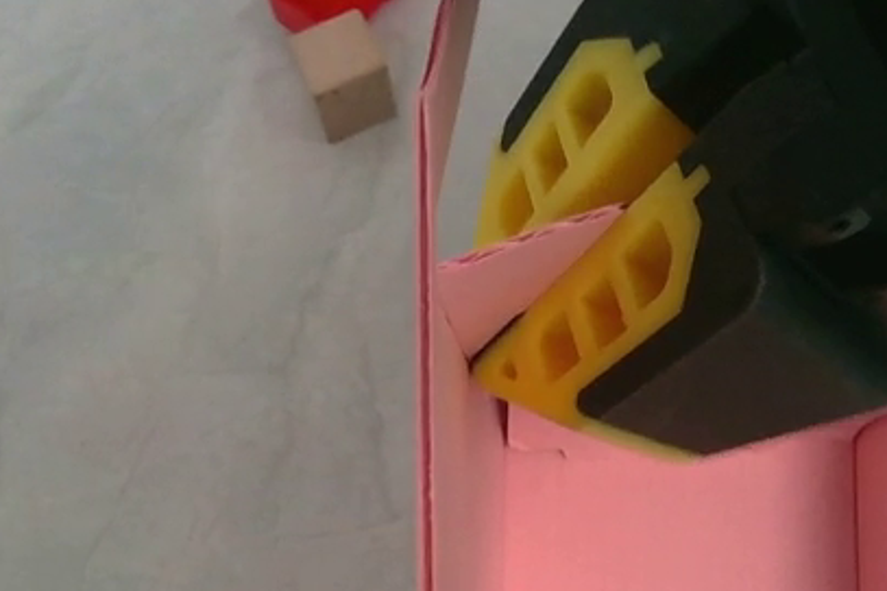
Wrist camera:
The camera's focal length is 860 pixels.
The real width of the small wooden cube at (338, 53) is roughly 3 cm.
